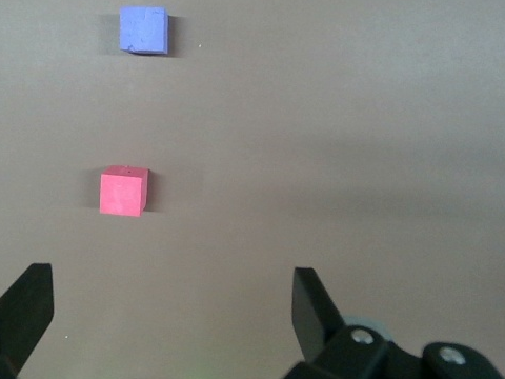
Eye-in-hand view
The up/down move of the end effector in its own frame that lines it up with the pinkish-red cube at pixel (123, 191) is 0.05 m down.
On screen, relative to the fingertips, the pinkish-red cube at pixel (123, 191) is higher.
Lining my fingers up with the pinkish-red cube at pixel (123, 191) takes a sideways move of 0.10 m left.
